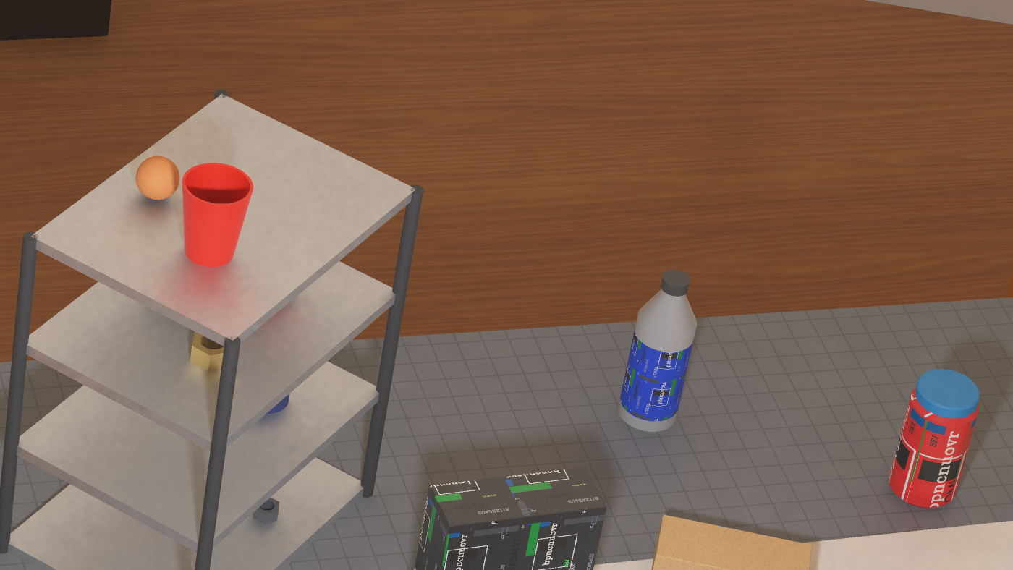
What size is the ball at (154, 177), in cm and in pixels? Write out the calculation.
True span ≈ 4.3 cm
Edge pixels: (135, 177), (179, 177)
Span in pixels = 179 − 135 = 44 px
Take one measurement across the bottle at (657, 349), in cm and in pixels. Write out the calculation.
True span ≈ 6.3 cm
Edge pixels: (632, 344), (689, 356)
Span in pixels = √((689 − 632)² + (356 − 344)²) = 58 px
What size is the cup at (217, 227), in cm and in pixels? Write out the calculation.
True span ≈ 9.9 cm
Edge pixels: (217, 163), (217, 266)
Span in pixels = 266 − 163 = 103 px
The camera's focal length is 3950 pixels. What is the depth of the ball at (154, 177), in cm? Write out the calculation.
Depth = focal length × true span / span in pixels = 3950 × 4.3 / 44 = 386.0 cm
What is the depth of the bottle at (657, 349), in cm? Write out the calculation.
Depth = focal length × true span / span in pixels = 3950 × 6.3 / 58 = 429.1 cm
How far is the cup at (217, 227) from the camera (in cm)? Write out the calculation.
Depth = focal length × true span / span in pixels = 3950 × 9.9 / 103 = 379.7 cm
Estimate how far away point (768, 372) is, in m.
4.436
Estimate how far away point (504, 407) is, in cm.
431.9
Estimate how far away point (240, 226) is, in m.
3.764
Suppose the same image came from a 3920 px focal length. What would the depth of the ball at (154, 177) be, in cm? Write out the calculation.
Depth = focal length × true span / span in pixels = 3920 × 4.3 / 44 = 383.1 cm
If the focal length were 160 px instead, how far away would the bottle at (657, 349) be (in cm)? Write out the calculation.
Depth = focal length × true span / span in pixels = 160 × 6.3 / 58 = 17.4 cm
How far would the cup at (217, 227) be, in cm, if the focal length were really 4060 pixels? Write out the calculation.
Depth = focal length × true span / span in pixels = 4060 × 9.9 / 103 = 390.2 cm
